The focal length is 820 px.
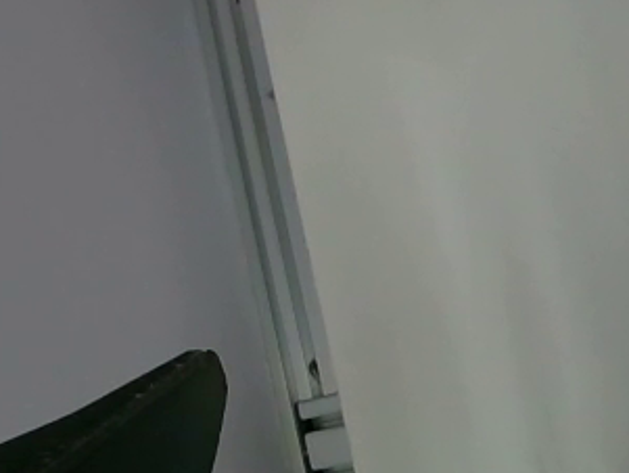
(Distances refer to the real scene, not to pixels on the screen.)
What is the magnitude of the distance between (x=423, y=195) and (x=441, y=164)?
1.9cm

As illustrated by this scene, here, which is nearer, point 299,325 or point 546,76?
point 546,76

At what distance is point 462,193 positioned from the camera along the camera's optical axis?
406 millimetres

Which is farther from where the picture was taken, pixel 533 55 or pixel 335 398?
pixel 335 398

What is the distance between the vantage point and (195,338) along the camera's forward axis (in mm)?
491

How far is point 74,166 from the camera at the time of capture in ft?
1.495

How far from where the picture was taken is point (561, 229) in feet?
1.229

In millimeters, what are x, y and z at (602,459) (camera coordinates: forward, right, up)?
(358, 133, -103)

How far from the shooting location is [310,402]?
1.565 ft

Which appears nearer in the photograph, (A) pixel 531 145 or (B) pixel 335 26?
(A) pixel 531 145

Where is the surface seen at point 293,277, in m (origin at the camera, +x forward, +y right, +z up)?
(0.491, -0.011, -0.024)

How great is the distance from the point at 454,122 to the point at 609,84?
0.081 metres

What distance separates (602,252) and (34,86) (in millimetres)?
300

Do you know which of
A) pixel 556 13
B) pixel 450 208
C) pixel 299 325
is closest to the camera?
pixel 556 13

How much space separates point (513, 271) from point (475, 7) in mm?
133

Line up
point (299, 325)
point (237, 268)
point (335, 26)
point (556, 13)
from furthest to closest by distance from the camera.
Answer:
point (237, 268) → point (299, 325) → point (335, 26) → point (556, 13)

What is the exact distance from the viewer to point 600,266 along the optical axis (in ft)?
1.190

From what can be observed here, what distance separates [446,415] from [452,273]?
0.072 meters

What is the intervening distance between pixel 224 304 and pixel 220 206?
6.4cm

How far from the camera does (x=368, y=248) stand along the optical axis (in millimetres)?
437

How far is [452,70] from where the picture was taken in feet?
1.352

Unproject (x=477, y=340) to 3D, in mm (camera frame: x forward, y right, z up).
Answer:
(398, 81, -51)

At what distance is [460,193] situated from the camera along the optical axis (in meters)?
0.406
